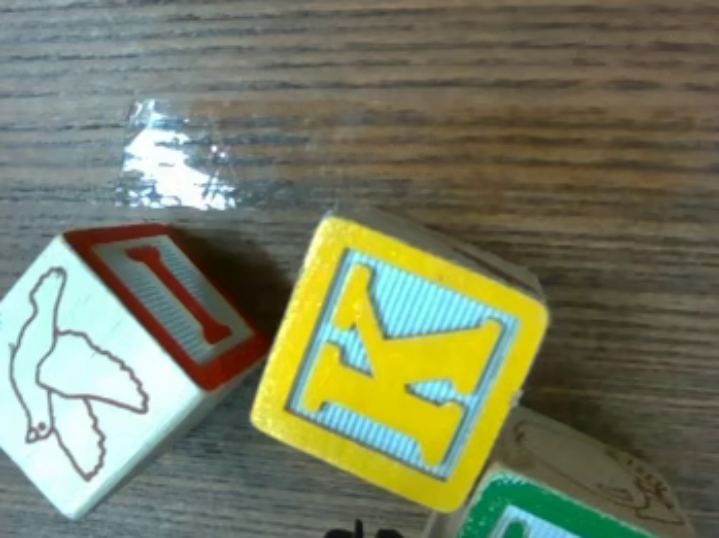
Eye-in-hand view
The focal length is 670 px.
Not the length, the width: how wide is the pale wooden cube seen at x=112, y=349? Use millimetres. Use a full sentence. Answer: A gripper closing on the pale wooden cube seen at x=112, y=349 needs an opening of about 39 mm.
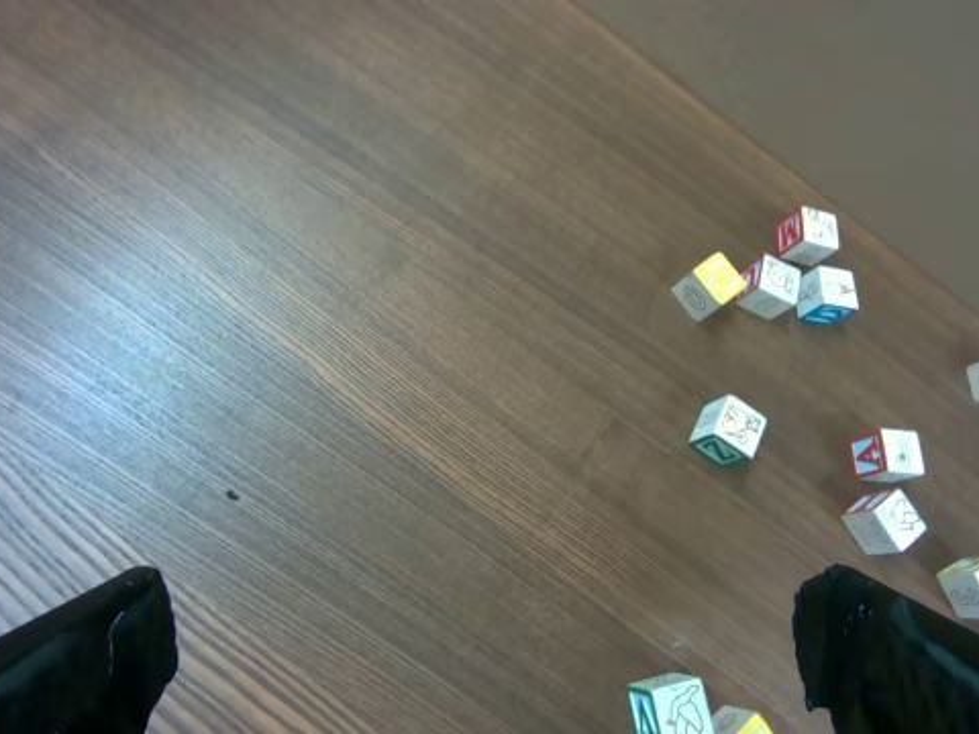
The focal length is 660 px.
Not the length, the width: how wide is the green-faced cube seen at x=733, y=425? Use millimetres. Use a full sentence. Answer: A gripper closing on the green-faced cube seen at x=733, y=425 needs an opening of about 39 mm.
